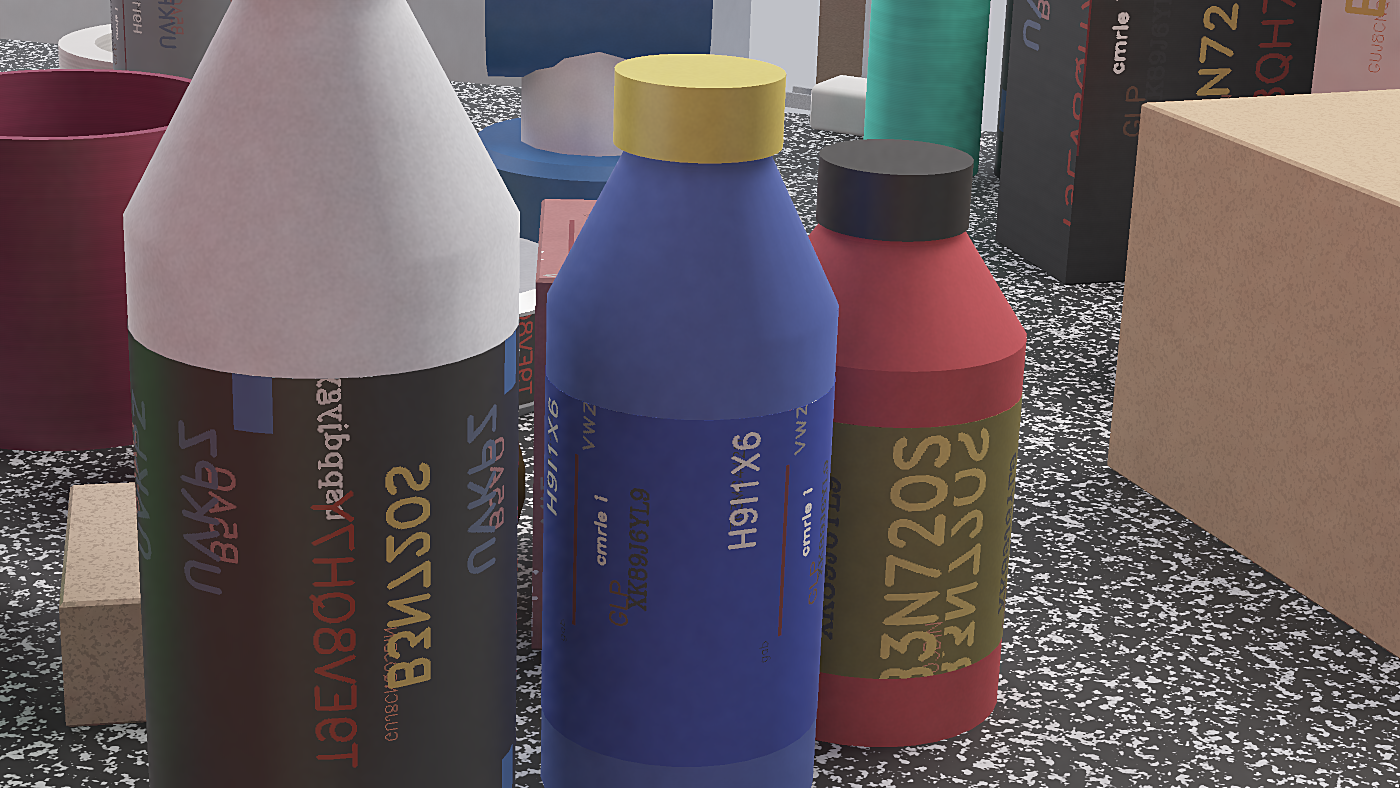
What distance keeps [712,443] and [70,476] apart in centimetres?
24.6

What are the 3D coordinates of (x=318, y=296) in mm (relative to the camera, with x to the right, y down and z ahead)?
(-56, -14, 351)

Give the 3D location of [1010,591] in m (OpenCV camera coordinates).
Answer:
(0.071, 0.045, 0.547)

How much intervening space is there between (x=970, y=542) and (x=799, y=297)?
0.252ft

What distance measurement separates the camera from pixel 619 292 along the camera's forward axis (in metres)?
0.408

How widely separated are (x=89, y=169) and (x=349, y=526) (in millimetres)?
259

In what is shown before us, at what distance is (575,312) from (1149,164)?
0.229 meters

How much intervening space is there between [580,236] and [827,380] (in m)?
0.051

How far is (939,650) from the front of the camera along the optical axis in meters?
0.468

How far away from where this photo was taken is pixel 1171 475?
597 mm

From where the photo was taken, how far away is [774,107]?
0.409 metres

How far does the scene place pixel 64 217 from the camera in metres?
0.593

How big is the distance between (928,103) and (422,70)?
561mm

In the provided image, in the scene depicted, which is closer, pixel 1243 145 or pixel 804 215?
pixel 1243 145

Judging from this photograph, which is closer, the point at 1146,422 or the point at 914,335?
the point at 914,335

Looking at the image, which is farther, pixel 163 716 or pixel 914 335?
pixel 914 335

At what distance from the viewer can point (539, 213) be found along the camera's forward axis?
781 millimetres

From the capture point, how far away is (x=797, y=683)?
43.7 cm

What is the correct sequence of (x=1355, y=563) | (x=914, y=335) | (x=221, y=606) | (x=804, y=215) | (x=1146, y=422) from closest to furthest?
(x=221, y=606)
(x=914, y=335)
(x=1355, y=563)
(x=1146, y=422)
(x=804, y=215)

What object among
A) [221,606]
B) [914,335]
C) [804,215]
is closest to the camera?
[221,606]

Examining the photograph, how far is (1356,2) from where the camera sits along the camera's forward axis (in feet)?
2.377

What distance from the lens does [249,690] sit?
14.69 inches

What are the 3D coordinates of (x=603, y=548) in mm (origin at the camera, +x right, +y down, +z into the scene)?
(-17, 27, 421)
